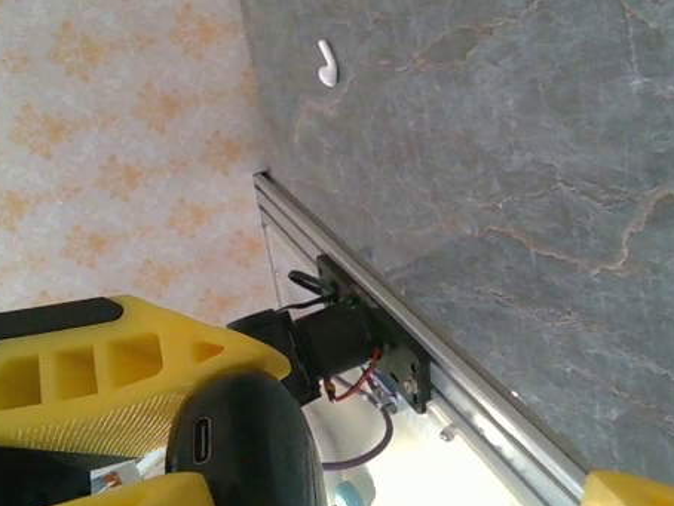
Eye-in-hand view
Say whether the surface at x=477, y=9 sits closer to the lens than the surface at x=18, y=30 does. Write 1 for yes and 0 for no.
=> 1
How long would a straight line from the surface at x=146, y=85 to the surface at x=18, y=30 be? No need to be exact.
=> 127 millimeters.
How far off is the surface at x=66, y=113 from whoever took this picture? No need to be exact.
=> 660 millimeters.
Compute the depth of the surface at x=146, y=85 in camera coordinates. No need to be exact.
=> 682 millimeters.
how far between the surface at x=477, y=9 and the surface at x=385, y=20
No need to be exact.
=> 92 millimeters.
